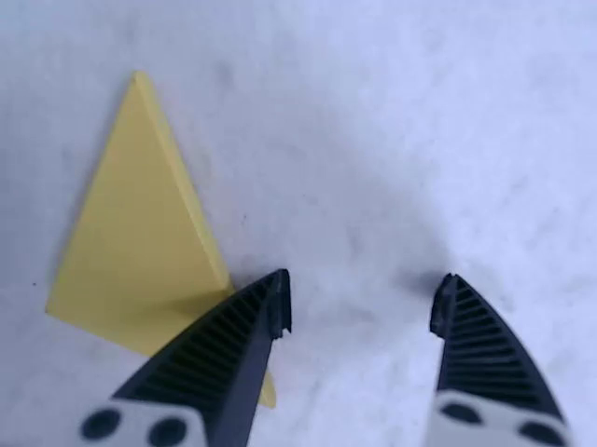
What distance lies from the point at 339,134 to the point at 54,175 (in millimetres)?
76

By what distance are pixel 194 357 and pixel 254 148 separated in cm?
5.5

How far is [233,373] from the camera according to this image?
3.47 inches

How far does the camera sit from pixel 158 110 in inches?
4.26

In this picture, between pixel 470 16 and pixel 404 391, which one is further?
pixel 404 391

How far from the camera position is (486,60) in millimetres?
110

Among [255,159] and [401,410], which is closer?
[255,159]

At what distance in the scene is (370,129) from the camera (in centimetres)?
11.3

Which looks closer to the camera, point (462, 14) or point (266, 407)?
point (462, 14)

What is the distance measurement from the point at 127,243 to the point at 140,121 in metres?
0.033

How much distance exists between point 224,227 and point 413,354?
0.071 m

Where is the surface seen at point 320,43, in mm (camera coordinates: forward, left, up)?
(106, -3, 46)

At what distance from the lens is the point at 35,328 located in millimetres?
122

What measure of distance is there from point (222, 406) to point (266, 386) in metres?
0.051

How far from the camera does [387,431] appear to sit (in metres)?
0.140

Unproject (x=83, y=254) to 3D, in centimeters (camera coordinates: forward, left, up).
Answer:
(11.5, 6.2, -0.8)

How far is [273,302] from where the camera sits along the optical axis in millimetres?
109

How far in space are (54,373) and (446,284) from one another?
11.8 centimetres

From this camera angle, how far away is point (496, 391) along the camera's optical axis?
84 mm

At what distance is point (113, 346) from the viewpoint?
125mm

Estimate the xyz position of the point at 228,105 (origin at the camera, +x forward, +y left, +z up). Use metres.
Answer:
(0.109, 0.021, 0.031)
